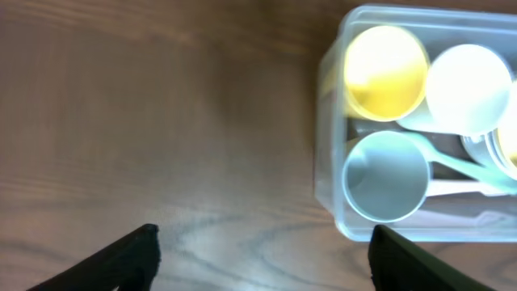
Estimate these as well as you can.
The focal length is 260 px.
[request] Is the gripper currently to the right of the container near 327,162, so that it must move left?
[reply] no
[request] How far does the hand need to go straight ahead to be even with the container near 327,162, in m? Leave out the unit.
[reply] 0.126
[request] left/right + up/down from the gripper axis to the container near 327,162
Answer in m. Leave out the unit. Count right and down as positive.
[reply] 0.058, 0.040
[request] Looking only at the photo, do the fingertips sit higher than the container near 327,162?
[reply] no
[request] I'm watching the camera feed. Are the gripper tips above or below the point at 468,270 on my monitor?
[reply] above
